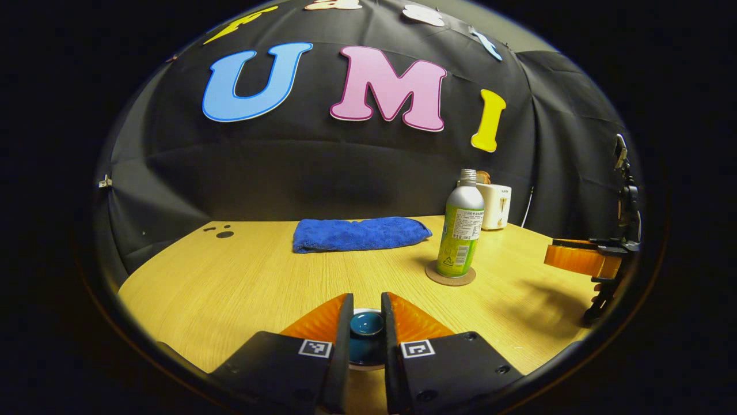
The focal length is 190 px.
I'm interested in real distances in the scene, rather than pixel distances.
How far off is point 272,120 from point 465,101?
0.680 m

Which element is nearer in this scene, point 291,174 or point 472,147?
point 291,174

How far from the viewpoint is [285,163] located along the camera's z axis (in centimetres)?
47.4

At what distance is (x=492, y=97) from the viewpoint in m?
0.505

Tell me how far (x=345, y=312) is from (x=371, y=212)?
0.520 meters

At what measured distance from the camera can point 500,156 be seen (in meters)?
0.635

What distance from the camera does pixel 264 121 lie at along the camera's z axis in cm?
39.5

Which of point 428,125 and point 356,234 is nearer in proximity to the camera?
point 356,234

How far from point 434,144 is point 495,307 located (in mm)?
569

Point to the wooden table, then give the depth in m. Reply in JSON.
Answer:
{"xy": [242, 282], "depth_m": 0.227}

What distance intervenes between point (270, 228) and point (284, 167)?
0.718ft

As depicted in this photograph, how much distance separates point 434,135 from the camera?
54.9cm

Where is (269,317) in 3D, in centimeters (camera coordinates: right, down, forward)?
(-12.4, 15.5, 16.8)

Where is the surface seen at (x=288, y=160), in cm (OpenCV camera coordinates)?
(-23.0, -16.1, 47.3)

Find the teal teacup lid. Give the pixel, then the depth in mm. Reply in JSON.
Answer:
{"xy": [366, 324], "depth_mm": 97}

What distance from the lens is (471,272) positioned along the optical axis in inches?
11.33

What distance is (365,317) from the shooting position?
0.103 metres

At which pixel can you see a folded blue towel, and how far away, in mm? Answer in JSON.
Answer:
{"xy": [359, 233], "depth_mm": 447}

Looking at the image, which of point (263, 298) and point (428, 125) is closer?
point (263, 298)

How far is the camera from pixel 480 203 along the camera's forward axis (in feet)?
0.815
